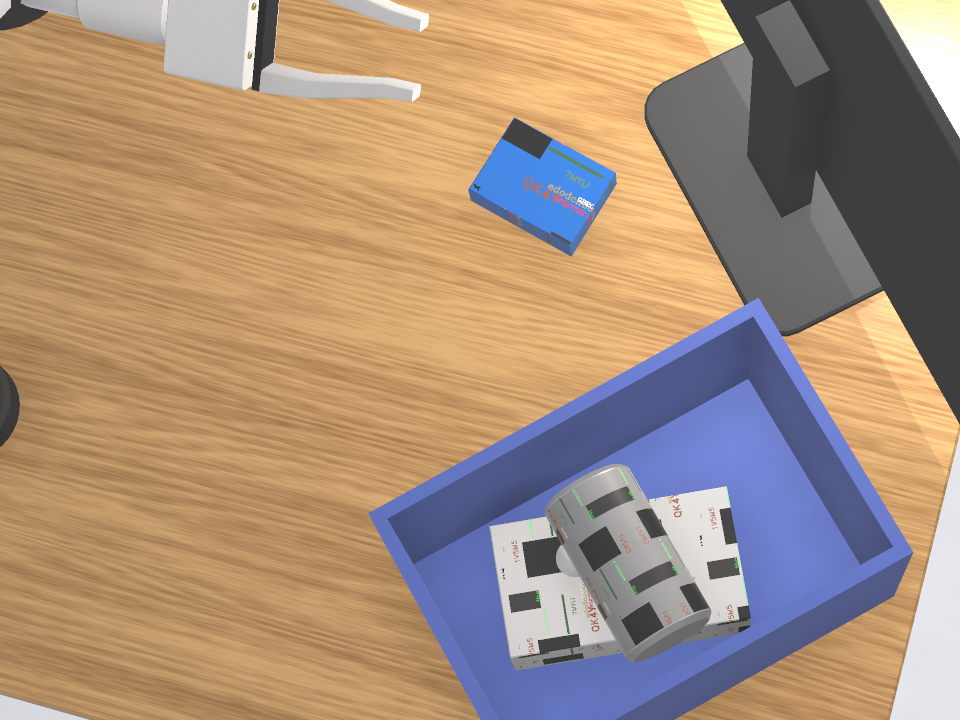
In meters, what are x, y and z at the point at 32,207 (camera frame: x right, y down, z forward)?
(-0.343, -0.117, 1.977)

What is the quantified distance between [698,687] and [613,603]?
8.6 centimetres

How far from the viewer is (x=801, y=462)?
1.863 m

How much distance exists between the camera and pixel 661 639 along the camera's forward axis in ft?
5.613

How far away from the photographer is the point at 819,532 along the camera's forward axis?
6.105 feet

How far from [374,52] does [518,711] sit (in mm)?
521

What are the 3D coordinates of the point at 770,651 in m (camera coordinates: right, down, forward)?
(0.199, 0.200, 1.768)

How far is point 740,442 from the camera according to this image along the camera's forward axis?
188.3 cm

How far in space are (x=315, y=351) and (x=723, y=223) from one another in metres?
0.319

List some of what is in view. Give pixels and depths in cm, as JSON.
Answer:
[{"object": "can", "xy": [627, 562], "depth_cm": 171.9}]

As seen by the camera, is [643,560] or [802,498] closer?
[643,560]

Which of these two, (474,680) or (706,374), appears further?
(706,374)

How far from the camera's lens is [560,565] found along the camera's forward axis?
1.787 metres

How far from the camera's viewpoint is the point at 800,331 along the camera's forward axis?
1900 millimetres

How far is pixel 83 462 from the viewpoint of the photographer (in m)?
1.922

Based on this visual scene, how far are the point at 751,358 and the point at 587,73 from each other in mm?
280

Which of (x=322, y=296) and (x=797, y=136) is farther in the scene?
(x=322, y=296)

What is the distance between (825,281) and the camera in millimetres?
1902
